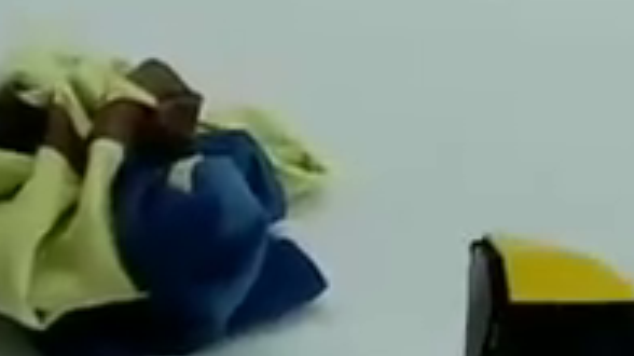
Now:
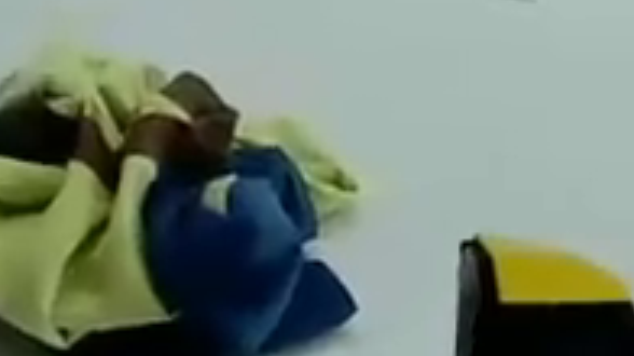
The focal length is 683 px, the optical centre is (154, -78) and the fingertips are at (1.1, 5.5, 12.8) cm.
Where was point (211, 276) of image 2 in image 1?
[179, 253]
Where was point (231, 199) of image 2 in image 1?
[196, 177]
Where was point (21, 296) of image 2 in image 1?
out of view
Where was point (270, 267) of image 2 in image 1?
[236, 242]
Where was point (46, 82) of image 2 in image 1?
[18, 77]
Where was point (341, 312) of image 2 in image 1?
[311, 288]
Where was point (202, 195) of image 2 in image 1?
[168, 176]
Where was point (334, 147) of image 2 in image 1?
[301, 132]
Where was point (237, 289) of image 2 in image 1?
[205, 264]
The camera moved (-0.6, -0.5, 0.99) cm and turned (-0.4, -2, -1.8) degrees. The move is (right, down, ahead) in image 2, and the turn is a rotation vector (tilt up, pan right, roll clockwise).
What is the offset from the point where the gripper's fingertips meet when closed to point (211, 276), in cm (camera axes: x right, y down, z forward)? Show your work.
In image 1: (179, 253)
Lens distortion: too large to triangulate
Depth by eye ≈ 19.5 cm
Right of the camera ≈ 1.8 cm
Down from the camera ≈ 11.2 cm
From the fingertips = (right, down, depth) - fingertips = (1.8, 11.2, 19.5) - (1.1, 5.5, 12.8) = (0.7, 5.7, 6.7) cm
Would the fingertips close on that exact spot? no
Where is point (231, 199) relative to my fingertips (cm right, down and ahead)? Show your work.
In image 1: (196, 177)
Lens distortion: too large to triangulate
Depth by eye ≈ 21.6 cm
Right of the camera ≈ 2.6 cm
Down from the camera ≈ 9.3 cm
From the fingertips = (right, down, depth) - fingertips = (2.6, 9.3, 21.6) - (1.1, 5.5, 12.8) = (1.5, 3.8, 8.8) cm
Would the fingertips close on that exact spot? no
